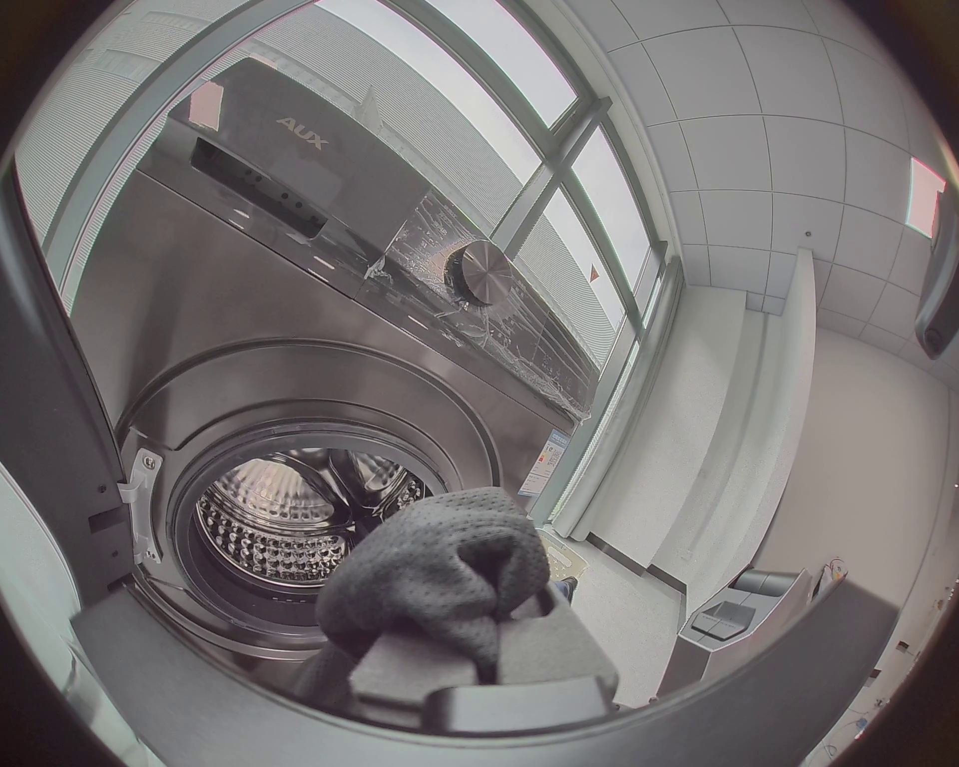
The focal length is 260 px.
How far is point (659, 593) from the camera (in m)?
1.50
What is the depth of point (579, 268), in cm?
148.5
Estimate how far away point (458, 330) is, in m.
0.23
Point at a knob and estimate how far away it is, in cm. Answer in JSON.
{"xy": [477, 270], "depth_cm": 21.3}
